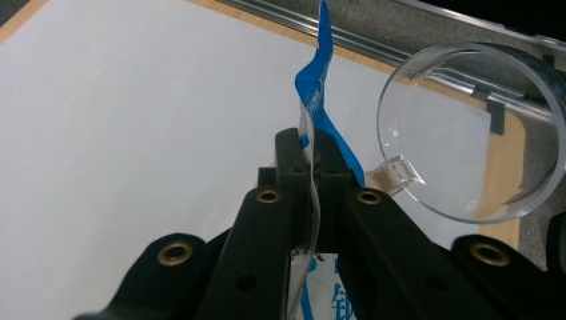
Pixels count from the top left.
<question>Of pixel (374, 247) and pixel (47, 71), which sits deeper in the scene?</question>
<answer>Pixel (47, 71) sits farther back.</answer>
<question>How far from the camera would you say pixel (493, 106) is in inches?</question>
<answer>About 12.8 inches from the camera.</answer>
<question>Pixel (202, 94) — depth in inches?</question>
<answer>Roughly 11.5 inches from the viewpoint.</answer>
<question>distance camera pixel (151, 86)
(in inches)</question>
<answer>The depth is 11.5 inches.</answer>
